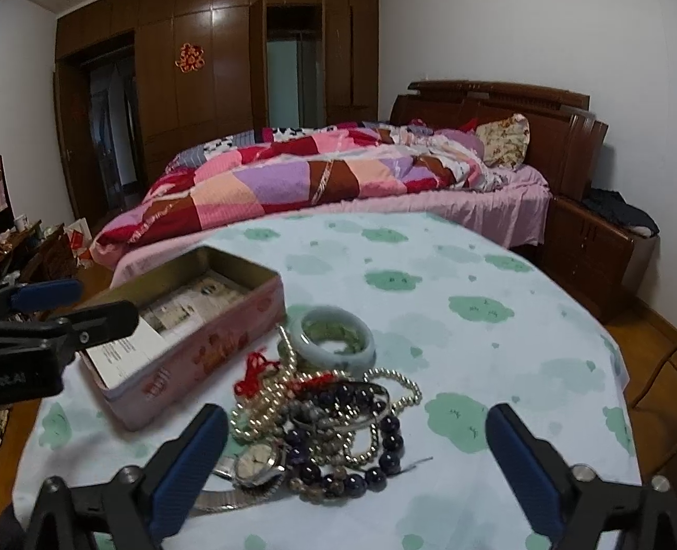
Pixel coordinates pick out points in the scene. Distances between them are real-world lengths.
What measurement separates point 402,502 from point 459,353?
0.484 ft

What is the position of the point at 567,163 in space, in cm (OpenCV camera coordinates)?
(117.1, -62.9, 128.4)

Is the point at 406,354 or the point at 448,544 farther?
the point at 406,354

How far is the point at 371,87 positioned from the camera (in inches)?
128.76

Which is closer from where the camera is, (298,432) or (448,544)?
(448,544)

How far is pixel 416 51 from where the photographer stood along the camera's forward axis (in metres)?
2.510

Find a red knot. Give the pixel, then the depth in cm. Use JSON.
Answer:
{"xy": [255, 373], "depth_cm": 23.3}

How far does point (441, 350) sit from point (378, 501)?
14.9 cm

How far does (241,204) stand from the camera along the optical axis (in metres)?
0.972

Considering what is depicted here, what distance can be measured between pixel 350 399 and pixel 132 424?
0.171 m

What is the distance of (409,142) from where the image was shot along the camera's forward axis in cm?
163.9

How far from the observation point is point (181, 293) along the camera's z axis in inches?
14.11

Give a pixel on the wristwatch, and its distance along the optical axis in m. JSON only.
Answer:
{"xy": [255, 464], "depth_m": 0.166}

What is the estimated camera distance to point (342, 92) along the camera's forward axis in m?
3.156

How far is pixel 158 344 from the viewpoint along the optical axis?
27.9cm

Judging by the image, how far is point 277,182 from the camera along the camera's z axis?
1.024 metres

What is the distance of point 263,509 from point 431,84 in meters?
2.920

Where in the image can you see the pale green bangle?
(336,335)

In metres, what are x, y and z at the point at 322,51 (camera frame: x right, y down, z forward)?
(-0.201, -2.418, 2.823)
